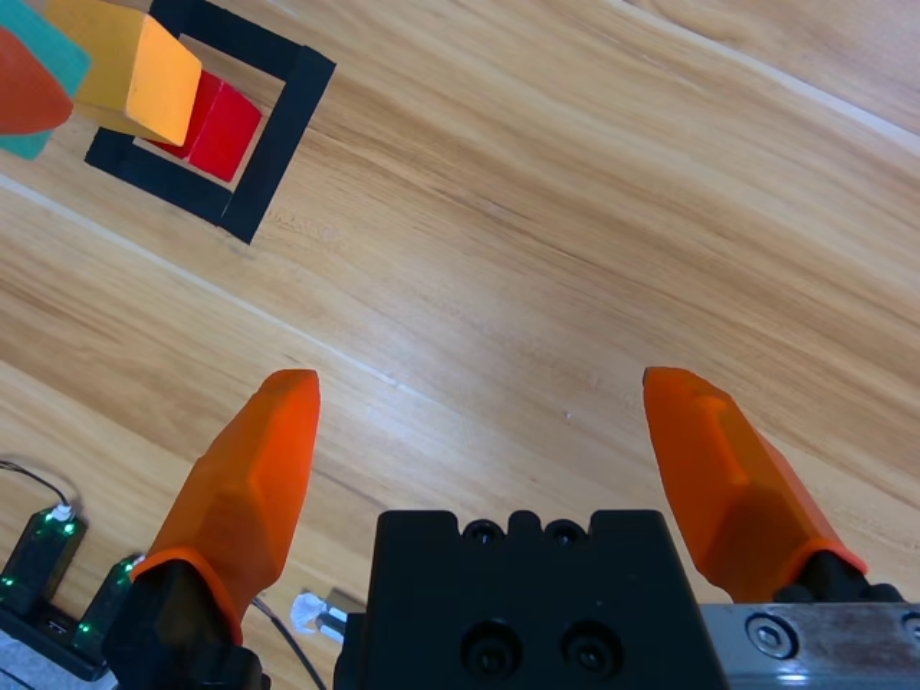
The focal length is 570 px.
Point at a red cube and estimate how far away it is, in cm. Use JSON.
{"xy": [224, 118], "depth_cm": 26.2}
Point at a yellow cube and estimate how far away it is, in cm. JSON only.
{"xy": [138, 89], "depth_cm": 21.6}
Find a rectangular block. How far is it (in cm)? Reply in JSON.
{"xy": [55, 51], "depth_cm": 16.9}
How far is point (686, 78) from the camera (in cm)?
27.1
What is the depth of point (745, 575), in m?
0.103
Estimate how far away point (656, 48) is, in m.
0.271
